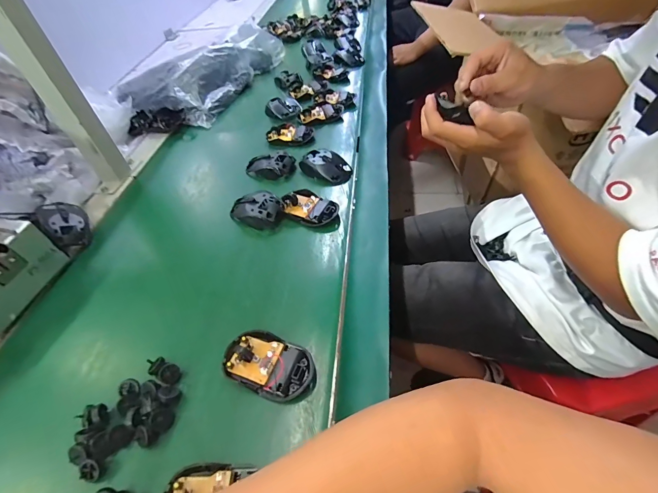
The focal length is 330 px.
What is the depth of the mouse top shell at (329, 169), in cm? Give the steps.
Endpoints: (302, 157), (351, 175)
Physical span ≈ 8.9 cm
Span in pixels = √((351 - 302)² + (175 - 157)²) = 52 px
Distance = focal length × physical span / span in pixels = 330 × 8.9 / 52 = 56.5 cm
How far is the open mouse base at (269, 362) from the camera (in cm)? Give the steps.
Endpoints: (227, 347), (314, 387)
Physical span ≈ 10.0 cm
Span in pixels = √((314 - 227)² + (387 - 347)²) = 96 px
Distance = focal length × physical span / span in pixels = 330 × 10.0 / 96 = 34.4 cm
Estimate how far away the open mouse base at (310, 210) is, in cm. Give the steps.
Endpoints: (282, 196), (333, 220)
Physical span ≈ 8.5 cm
Span in pixels = √((333 - 282)² + (220 - 196)²) = 56 px
Distance = focal length × physical span / span in pixels = 330 × 8.5 / 56 = 50.1 cm
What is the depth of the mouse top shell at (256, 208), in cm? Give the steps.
Endpoints: (230, 212), (283, 211)
Physical span ≈ 8.1 cm
Span in pixels = √((283 - 230)² + (212 - 211)²) = 53 px
Distance = focal length × physical span / span in pixels = 330 × 8.1 / 53 = 50.4 cm
